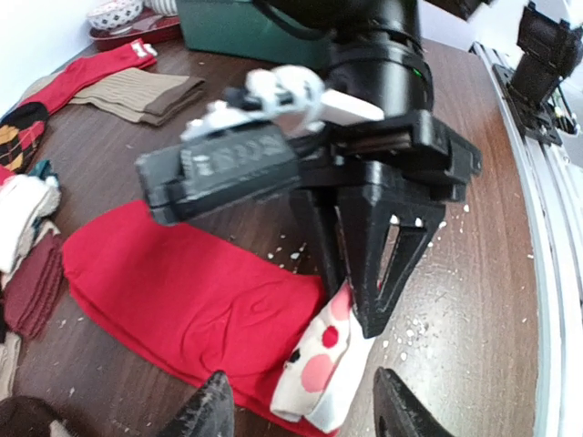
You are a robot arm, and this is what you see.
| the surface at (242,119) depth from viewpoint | 90 mm |
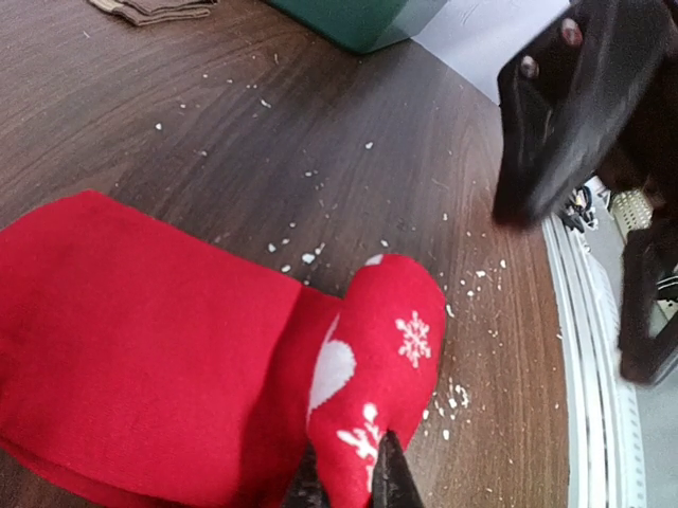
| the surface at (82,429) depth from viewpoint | 62 mm |
